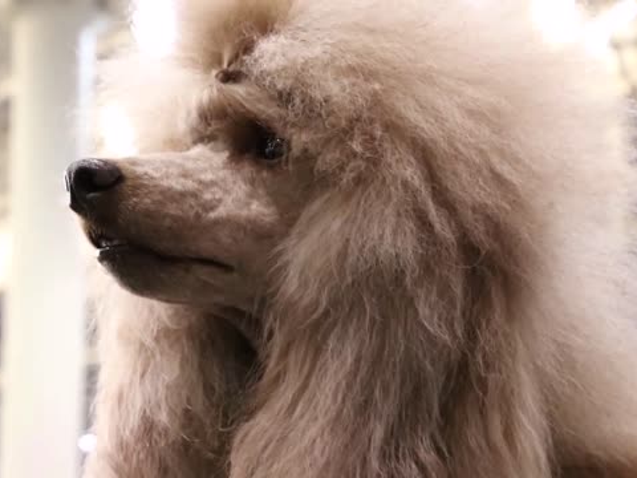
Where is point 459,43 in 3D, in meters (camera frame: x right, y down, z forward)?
(0.09, -0.12, 0.76)

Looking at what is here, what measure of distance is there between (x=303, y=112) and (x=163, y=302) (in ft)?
0.50

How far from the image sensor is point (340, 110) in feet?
2.44

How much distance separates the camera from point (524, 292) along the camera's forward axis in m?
0.73

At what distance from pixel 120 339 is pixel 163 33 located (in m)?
0.22

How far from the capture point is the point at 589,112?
0.81 meters

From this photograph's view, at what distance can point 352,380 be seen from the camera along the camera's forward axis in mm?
717

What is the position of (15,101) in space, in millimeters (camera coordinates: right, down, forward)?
(-504, -228, 2026)

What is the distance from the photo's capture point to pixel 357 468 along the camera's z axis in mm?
698

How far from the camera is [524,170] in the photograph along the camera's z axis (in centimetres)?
74

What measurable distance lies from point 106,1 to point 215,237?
3.86ft

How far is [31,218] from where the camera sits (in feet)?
5.71

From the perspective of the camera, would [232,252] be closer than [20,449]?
Yes

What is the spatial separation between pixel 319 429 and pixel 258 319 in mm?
107

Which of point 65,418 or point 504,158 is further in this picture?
point 65,418

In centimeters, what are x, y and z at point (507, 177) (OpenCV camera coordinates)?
(11, -4, 73)

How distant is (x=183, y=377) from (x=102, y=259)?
0.38 feet

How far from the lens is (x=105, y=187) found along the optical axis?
2.34 feet

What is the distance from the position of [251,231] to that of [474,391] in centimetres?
17

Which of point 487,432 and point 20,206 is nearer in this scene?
point 487,432

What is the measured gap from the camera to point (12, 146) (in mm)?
1976
